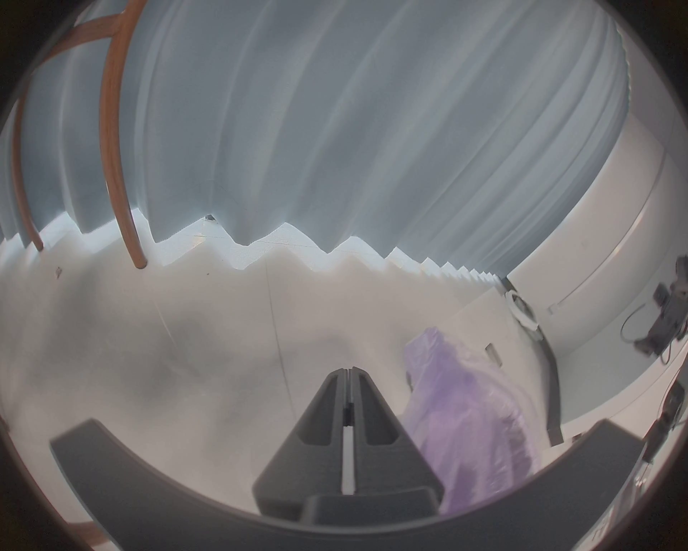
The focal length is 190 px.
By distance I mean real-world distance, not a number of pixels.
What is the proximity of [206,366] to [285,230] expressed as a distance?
15.34 inches

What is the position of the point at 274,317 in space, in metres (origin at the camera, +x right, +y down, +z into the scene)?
(-0.132, 0.078, 0.338)

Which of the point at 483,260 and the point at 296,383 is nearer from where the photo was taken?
the point at 296,383

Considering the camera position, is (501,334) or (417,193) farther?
(501,334)

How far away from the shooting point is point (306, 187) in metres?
0.388

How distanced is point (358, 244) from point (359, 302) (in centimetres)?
24.8

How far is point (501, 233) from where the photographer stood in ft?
2.657

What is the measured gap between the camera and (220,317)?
0.284 metres

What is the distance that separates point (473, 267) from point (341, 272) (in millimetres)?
982

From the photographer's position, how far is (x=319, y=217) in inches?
17.49

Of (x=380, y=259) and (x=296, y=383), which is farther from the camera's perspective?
(x=380, y=259)

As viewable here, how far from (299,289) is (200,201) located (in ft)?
0.942

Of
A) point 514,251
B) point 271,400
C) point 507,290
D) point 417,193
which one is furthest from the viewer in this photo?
point 507,290

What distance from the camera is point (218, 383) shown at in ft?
0.721

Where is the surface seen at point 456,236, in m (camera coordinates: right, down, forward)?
(0.457, -0.160, 0.680)

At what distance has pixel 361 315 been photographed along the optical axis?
1.512 ft

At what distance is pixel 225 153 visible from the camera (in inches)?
10.52

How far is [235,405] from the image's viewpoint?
0.702 feet

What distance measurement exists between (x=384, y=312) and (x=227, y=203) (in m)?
0.476

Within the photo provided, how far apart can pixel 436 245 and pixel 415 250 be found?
0.297ft

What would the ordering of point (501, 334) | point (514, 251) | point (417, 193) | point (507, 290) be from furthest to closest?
point (507, 290)
point (514, 251)
point (501, 334)
point (417, 193)

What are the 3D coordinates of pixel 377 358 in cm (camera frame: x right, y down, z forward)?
(8.1, 20.0, 42.4)

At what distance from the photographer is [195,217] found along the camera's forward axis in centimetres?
32.4
